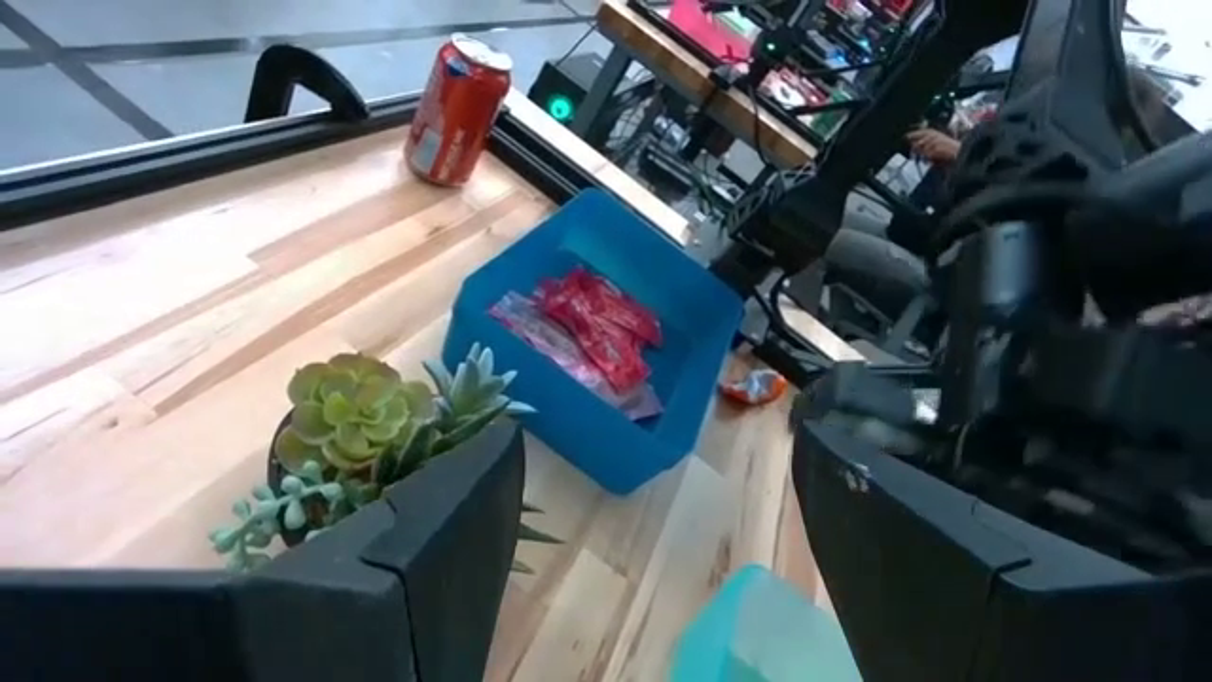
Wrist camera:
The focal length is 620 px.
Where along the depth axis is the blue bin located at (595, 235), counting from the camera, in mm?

602

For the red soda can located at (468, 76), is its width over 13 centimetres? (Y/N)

N

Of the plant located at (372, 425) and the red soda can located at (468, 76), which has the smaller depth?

plant

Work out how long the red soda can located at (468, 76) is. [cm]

12.6

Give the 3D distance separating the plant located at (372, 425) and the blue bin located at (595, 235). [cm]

36.8

